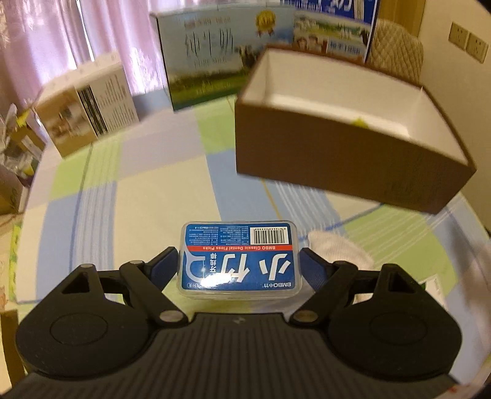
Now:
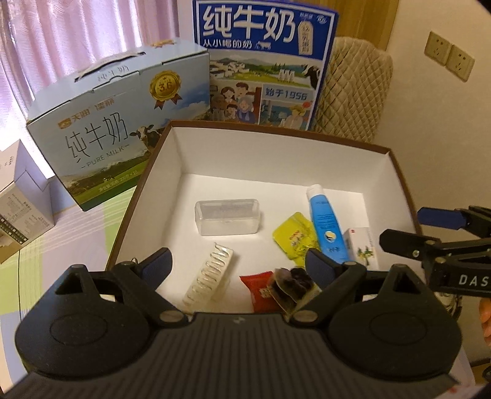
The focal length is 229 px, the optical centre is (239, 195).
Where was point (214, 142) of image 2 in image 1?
[298, 65]
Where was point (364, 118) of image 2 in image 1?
hidden
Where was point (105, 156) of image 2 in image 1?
[210, 61]
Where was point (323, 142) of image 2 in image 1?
[376, 73]
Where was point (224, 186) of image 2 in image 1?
[301, 104]
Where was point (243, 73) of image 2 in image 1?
[315, 28]
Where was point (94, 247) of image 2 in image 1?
[186, 133]
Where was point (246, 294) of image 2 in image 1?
hidden
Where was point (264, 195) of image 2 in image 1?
[332, 113]
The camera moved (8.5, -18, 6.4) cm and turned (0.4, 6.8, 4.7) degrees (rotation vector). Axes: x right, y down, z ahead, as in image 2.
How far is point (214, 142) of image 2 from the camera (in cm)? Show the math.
Match in image 1: (298, 65)
Lens distortion: too large to triangulate
Depth by eye ≈ 33.3 cm
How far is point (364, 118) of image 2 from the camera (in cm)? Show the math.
Match in image 1: hidden, so can't triangulate
Depth by eye ≈ 66.6 cm
